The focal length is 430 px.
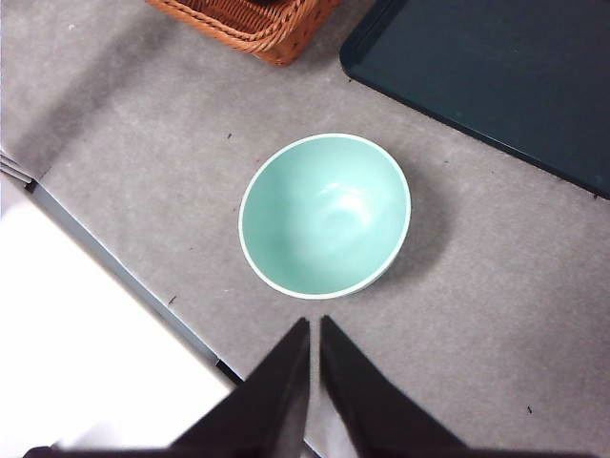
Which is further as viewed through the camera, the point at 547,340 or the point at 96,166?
the point at 96,166

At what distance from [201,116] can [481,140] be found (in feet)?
0.850

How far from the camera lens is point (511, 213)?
1.013 feet

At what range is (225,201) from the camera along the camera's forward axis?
1.252ft

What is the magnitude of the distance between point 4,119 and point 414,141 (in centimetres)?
47.8

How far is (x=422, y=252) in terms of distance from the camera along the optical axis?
31.8 centimetres

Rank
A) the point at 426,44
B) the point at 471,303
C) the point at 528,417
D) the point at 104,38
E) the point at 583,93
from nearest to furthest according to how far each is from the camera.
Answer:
the point at 528,417, the point at 471,303, the point at 583,93, the point at 426,44, the point at 104,38

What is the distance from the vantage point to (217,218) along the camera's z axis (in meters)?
0.378

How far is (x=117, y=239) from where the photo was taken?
1.311 feet

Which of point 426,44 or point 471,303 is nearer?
point 471,303

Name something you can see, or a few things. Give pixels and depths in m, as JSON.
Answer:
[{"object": "mint-green ceramic bowl", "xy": [326, 215], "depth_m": 0.345}]

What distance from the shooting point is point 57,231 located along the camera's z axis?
427mm

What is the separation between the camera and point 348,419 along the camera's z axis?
7.6cm

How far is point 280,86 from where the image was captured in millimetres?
408

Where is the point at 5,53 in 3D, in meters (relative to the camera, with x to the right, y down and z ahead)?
(-0.400, -0.226, 0.556)

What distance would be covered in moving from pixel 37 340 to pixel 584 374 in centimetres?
43.3

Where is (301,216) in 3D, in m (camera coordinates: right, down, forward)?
(-0.009, -0.009, 0.344)

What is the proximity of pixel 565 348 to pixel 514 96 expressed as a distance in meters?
0.188
